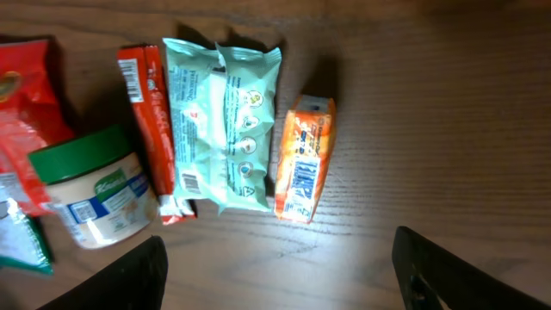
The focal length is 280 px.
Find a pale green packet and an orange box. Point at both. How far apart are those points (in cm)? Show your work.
Pale green packet: at (222, 80), depth: about 18.3 cm
Orange box: at (308, 129), depth: about 15.7 cm
Gap across the image: about 6.3 cm
Depth gap = 18.3 - 15.7 = 2.6 cm
Straight-line distance = sqrt(gap across the image^2 + depth gap^2) = sqrt(6.3^2 + 2.6^2) = 6.8 cm
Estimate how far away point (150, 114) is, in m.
0.22
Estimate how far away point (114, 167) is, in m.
0.21
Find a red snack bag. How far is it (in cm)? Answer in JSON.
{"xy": [33, 128], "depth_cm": 22.1}
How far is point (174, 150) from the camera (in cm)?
22.3
